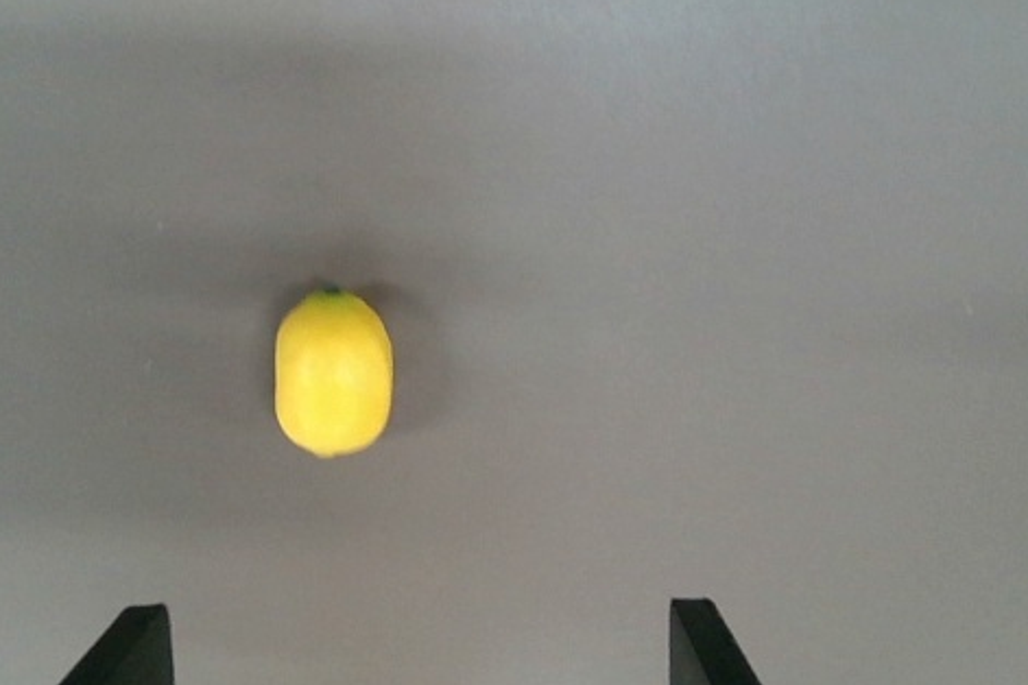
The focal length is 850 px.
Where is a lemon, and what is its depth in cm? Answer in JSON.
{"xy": [332, 361], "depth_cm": 42.6}
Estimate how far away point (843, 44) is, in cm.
42.2
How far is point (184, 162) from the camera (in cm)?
44.4
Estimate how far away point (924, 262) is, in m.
0.458
